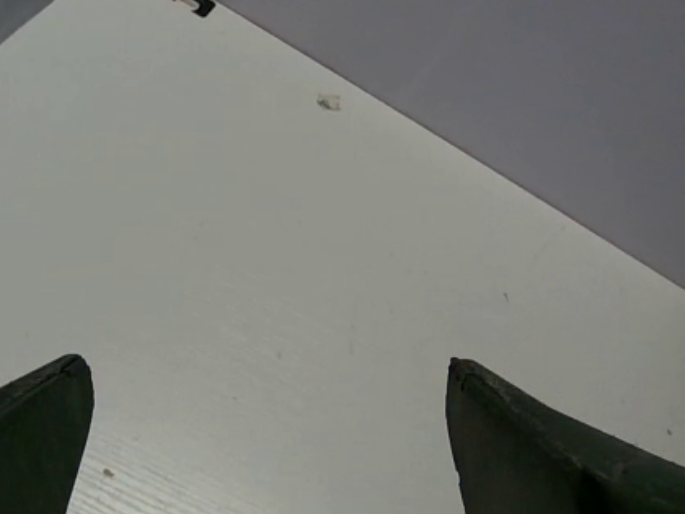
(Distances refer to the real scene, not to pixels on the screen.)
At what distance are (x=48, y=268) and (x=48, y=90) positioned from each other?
6.87 inches

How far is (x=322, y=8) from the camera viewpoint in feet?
2.178

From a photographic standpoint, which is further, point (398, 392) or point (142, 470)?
point (398, 392)

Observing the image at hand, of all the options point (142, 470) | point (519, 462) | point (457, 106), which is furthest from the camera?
point (457, 106)

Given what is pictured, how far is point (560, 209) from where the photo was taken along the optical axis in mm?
759

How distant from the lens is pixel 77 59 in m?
0.554

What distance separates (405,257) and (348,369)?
0.468 feet

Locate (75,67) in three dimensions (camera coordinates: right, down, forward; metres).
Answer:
(-0.232, -0.164, 0.548)

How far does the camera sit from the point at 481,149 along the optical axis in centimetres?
73.0

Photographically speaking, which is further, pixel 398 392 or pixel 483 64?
pixel 483 64

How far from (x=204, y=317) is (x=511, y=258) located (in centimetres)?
34.1

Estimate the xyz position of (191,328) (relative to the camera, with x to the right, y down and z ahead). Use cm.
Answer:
(-11.0, 5.3, 45.9)

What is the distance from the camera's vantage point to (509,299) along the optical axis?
2.079 ft

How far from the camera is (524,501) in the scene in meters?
0.099

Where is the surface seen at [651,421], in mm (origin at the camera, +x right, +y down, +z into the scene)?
(297, 159, 630)

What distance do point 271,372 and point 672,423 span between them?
0.421 metres

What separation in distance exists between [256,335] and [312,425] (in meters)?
0.079

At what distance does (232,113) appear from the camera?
23.77 inches

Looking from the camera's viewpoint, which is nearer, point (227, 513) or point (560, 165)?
point (227, 513)

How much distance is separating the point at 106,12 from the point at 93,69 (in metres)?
0.082

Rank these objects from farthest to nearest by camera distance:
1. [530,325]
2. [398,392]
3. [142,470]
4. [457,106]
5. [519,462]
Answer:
[457,106]
[530,325]
[398,392]
[142,470]
[519,462]

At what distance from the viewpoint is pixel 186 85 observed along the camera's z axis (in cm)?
59.6

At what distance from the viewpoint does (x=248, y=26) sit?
686mm
